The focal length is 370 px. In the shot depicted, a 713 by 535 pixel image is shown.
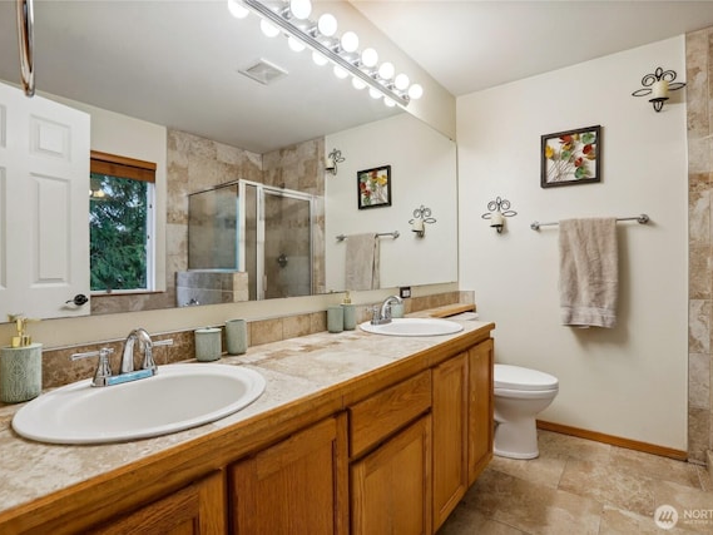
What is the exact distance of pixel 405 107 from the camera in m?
2.18

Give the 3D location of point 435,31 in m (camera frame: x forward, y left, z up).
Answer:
(1.99, -0.43, 1.27)

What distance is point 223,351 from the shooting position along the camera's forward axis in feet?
4.05

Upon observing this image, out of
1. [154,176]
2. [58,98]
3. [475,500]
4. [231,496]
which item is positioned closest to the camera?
[231,496]

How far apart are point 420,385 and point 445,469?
410 millimetres

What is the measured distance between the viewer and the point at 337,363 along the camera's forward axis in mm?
1091

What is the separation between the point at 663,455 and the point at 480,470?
3.98 feet

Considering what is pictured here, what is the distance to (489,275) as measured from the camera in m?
2.58

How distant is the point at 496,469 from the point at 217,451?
70.2 inches

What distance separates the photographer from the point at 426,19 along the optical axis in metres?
1.89

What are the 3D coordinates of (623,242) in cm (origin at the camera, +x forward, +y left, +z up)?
(212, -156, 15)

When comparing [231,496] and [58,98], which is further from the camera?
[58,98]

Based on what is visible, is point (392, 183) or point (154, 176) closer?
point (154, 176)

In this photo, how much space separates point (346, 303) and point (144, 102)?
1054 mm

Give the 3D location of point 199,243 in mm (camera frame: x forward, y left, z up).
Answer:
(1187, 492, 75)

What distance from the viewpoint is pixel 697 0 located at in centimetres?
171

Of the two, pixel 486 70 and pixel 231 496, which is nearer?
pixel 231 496

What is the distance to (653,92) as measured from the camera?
6.47ft

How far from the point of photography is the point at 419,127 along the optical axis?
2351 millimetres

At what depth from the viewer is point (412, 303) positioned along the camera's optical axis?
2218 mm

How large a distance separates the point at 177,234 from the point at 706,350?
8.38ft

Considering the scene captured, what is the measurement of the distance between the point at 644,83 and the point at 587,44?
393mm

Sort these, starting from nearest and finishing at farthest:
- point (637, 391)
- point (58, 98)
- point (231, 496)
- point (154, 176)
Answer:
point (231, 496) → point (58, 98) → point (154, 176) → point (637, 391)
